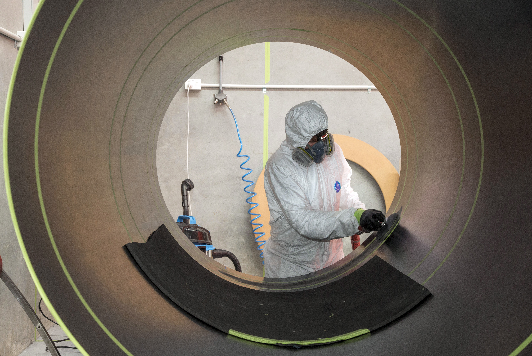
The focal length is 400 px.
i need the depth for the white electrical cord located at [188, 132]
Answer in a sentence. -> The white electrical cord located at [188, 132] sits about 282 cm away.
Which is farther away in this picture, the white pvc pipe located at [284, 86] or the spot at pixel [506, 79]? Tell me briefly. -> the white pvc pipe located at [284, 86]
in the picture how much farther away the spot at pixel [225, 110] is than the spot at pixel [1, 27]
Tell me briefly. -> About 121 cm.
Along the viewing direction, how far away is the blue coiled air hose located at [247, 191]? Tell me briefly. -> Approximately 278 cm.
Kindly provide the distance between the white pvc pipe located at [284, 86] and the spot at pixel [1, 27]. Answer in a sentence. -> It's about 170 cm.
